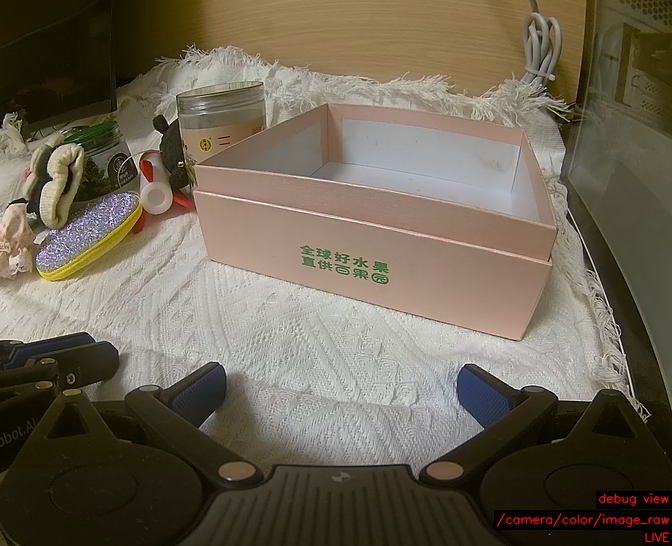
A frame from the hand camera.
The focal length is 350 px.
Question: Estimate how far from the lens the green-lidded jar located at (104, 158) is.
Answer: I'd estimate 11.1 inches.

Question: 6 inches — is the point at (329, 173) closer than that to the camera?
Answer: No

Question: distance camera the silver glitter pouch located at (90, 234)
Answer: The silver glitter pouch located at (90, 234) sits about 8.7 inches away.

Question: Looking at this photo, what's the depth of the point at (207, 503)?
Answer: Depth: 1.8 inches.

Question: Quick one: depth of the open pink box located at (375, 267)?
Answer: 7.0 inches or so.

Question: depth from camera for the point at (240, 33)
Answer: Maybe 15.2 inches.

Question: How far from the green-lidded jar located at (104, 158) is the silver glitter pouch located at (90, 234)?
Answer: Estimated: 4.4 inches.

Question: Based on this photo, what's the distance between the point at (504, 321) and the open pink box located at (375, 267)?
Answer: Around 2.9 inches, point to point.

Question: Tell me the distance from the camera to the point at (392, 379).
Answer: About 6.0 inches from the camera.

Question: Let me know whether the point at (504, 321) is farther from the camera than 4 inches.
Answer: Yes

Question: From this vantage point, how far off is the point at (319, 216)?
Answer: Estimated at 6.8 inches.

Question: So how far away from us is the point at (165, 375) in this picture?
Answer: The point at (165, 375) sits about 6.0 inches away.

